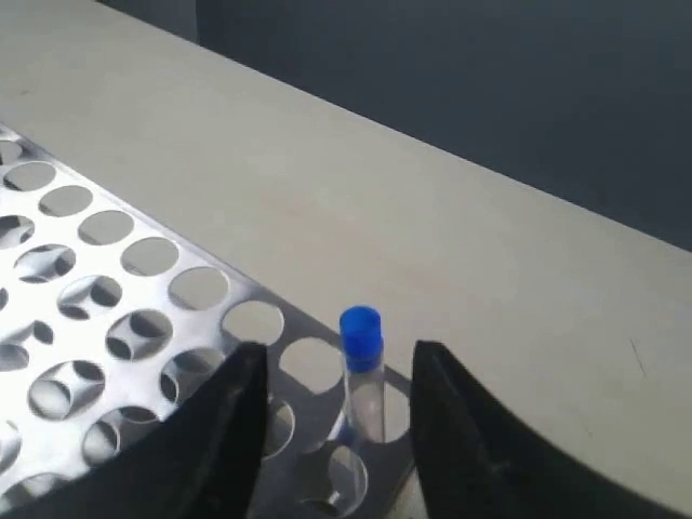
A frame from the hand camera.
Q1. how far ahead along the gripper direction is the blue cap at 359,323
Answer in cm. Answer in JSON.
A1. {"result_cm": 2.8}

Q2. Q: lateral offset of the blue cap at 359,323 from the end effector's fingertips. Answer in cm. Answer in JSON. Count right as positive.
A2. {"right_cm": 0.5}

